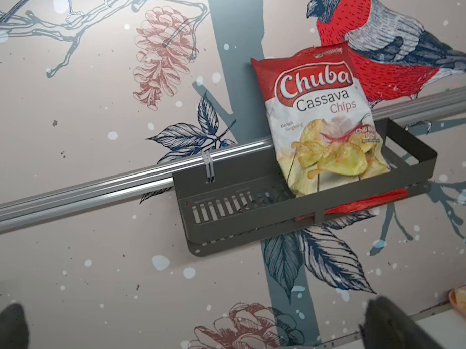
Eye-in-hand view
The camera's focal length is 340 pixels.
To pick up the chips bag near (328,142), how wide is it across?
6.4 inches
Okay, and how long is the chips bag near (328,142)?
8.9 inches
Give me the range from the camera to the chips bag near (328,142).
21.4 inches
